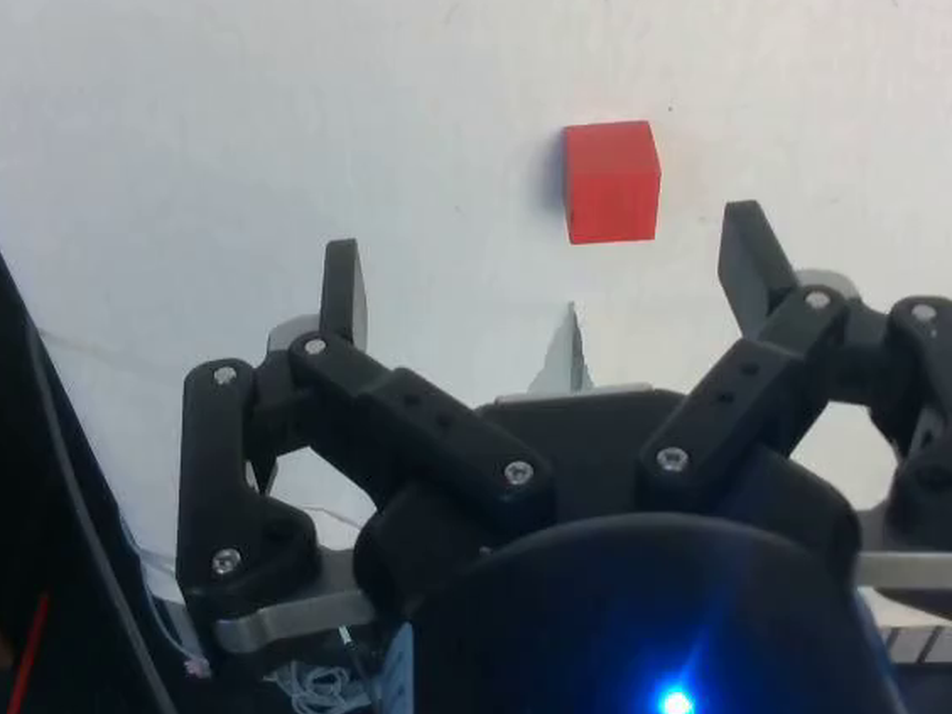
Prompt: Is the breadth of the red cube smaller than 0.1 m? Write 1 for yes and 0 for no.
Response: 1

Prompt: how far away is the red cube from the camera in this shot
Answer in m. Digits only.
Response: 0.562

